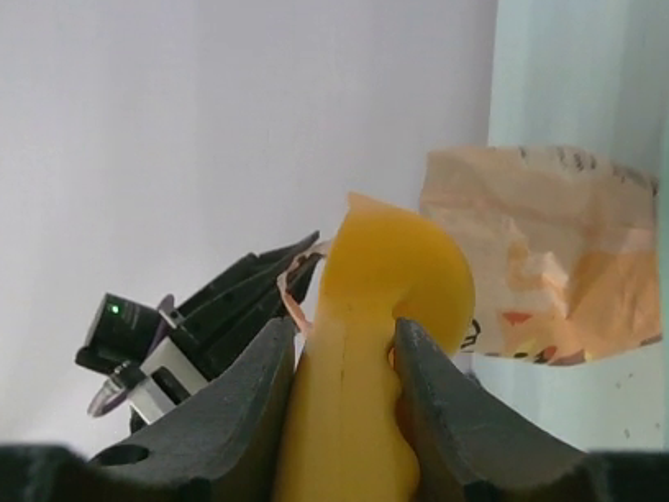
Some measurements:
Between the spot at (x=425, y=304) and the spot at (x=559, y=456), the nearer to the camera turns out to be the spot at (x=559, y=456).
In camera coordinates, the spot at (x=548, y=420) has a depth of 69.4 cm.
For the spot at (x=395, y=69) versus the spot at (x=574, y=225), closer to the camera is the spot at (x=574, y=225).
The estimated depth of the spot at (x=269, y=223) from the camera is 102.9 cm.
